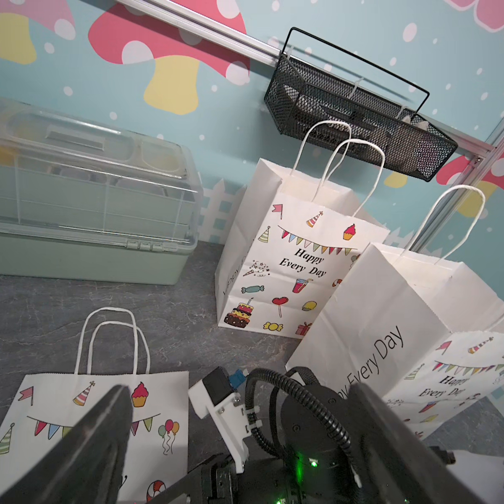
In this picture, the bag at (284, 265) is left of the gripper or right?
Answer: Right.
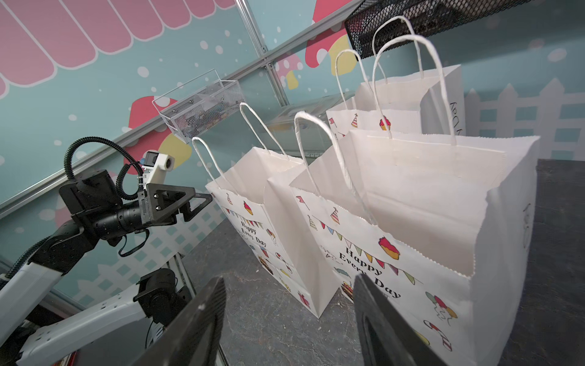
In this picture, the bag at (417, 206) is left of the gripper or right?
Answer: Right.
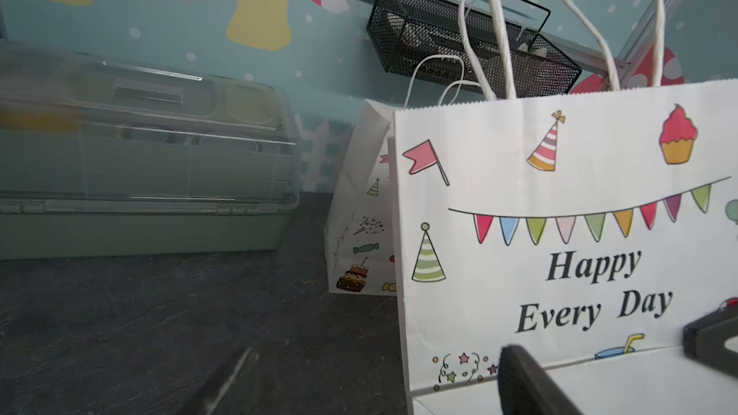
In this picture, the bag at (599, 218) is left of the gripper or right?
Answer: Right.
